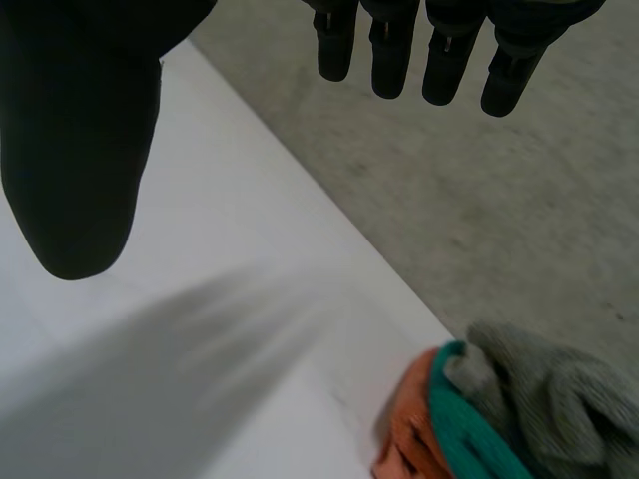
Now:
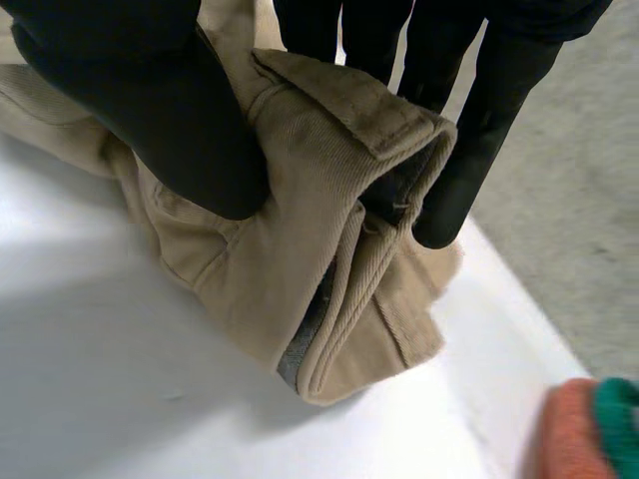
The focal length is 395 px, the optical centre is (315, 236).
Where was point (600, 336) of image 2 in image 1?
[465, 313]
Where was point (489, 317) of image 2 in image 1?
[362, 309]
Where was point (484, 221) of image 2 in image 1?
[366, 227]
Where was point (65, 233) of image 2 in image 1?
out of view
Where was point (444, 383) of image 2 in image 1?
[310, 365]
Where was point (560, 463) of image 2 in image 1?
[396, 409]
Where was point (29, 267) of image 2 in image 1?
out of view
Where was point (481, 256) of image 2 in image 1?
[361, 259]
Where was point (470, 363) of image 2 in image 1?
[337, 348]
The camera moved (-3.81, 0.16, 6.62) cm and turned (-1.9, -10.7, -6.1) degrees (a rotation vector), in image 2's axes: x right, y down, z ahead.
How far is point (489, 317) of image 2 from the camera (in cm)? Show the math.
Match in image 1: (362, 309)
Lens distortion: small
With the camera's turn undone = (362, 309) rotated by (1.9, 10.7, 6.1) degrees = (431, 307)
Parallax in x = 431 - 489 = -58 px
Pixels from centre = 431 - 315 = 116 px
Depth = (focal length * move right - pixels from centre * move ahead) / parallax = (395 * (-3.81) - 116 * 6.62) / (-58) = (-1504.95 - 767.92) / (-58) = -2272.87 / (-58) = 39.2 cm
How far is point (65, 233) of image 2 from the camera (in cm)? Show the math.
Match in image 1: out of view, so can't triangulate
Depth: about 13.8 cm
